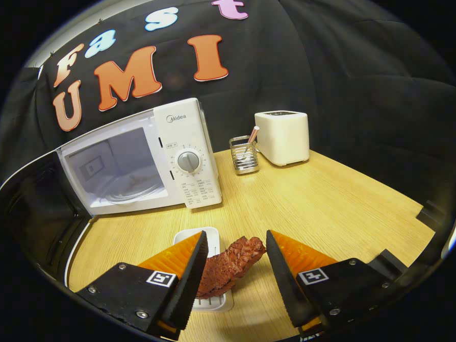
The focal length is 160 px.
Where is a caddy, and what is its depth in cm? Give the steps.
Position in the image: (244, 154)
Edges: (230, 150), (256, 151)
Apparent size = √((256 - 230)² + (151 - 150)²) = 26 px
Physical size ≈ 7.9 cm
Distance = focal length × physical size / apparent size = 160 × 7.9 / 26 = 48.6 cm
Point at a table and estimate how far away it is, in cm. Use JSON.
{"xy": [314, 199], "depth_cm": 29.8}
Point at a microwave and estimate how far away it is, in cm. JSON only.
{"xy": [184, 153], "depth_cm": 27.7}
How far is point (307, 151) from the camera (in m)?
0.441
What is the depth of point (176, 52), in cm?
52.4
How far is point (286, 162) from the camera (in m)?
0.448
